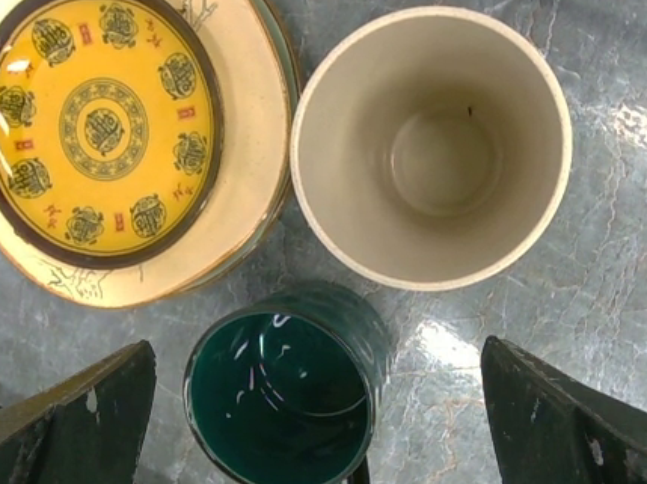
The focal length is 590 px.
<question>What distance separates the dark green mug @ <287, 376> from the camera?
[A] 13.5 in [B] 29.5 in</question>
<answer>[A]</answer>
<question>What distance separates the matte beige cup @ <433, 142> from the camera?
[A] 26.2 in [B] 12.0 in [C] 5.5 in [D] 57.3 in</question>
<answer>[B]</answer>
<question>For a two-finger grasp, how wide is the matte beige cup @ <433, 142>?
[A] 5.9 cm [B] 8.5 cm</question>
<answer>[B]</answer>
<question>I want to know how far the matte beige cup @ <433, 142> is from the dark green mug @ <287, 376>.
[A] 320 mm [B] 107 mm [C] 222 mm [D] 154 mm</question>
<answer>[D]</answer>
